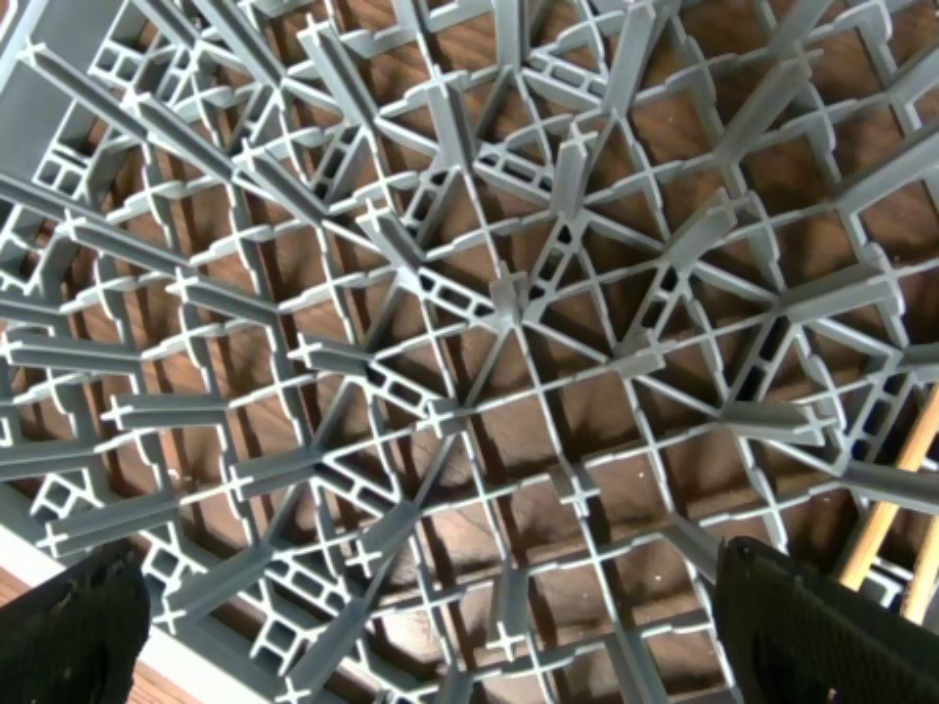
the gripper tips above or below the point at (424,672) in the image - Above
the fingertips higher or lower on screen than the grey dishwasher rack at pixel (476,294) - Lower
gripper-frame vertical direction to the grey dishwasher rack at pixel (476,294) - Down
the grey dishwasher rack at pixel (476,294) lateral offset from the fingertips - Right 1.0 inches
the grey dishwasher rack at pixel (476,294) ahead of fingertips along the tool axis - 8.4 inches
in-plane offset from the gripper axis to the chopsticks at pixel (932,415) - Right 8.0 inches; down 2.4 inches
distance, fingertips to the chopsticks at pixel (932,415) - 10.1 inches
